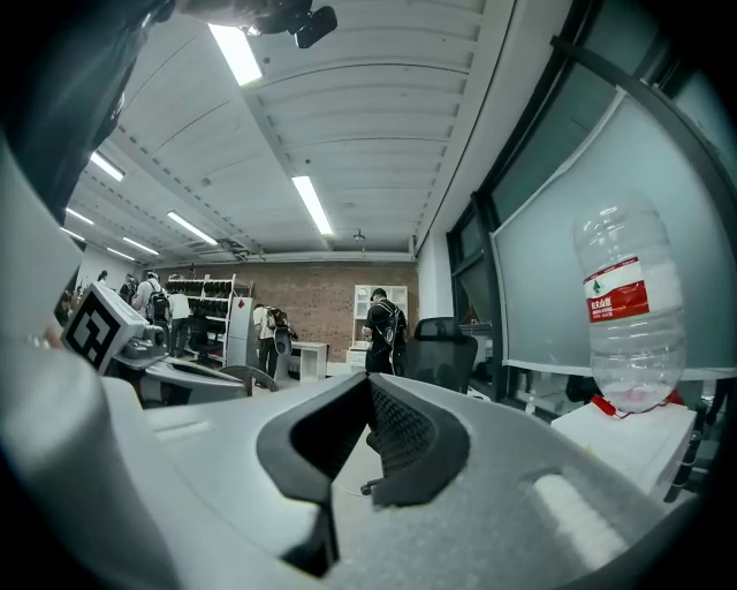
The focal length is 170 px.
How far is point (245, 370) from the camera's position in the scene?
1.19 meters

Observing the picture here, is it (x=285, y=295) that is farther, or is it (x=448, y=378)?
(x=285, y=295)

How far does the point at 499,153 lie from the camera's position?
1.11m

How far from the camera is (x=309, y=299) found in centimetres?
351.1

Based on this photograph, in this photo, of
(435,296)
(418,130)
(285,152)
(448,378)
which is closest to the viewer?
(448,378)

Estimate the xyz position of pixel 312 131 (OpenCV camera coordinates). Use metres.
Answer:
(-0.545, -1.512, 1.293)

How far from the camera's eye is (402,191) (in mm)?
2107

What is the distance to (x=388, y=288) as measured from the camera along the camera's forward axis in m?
3.25

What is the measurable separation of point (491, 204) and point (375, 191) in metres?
1.40

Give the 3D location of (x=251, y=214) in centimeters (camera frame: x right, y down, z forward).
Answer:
(-199.3, -126.3, 249.8)

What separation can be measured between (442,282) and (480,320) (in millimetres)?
786

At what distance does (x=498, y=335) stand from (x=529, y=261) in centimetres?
68.6

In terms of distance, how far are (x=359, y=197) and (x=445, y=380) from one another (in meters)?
2.33

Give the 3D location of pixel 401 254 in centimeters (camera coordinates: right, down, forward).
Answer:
(59.9, -66.9, 322.0)

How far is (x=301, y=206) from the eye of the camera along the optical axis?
2.36 metres

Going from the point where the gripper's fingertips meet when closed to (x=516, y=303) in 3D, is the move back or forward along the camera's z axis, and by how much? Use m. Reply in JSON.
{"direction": "forward", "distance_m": 1.080}

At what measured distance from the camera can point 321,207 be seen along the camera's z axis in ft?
6.44

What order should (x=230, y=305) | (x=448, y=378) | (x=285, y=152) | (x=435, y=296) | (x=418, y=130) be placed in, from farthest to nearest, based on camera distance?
(x=230, y=305), (x=435, y=296), (x=285, y=152), (x=418, y=130), (x=448, y=378)

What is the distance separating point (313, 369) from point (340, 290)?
1.57 metres

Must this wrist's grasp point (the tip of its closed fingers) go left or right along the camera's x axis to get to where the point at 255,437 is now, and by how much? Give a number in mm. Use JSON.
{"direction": "left", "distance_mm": 32}

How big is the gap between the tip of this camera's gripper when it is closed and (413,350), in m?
1.24

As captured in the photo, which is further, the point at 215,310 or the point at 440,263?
the point at 215,310

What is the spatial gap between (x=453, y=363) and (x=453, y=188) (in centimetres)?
175.8

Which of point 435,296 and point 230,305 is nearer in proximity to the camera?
point 435,296

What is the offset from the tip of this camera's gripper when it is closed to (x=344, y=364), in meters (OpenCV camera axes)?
(-0.463, 1.384, 3.060)

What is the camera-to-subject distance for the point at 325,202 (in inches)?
92.30

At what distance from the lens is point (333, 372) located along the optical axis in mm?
3133
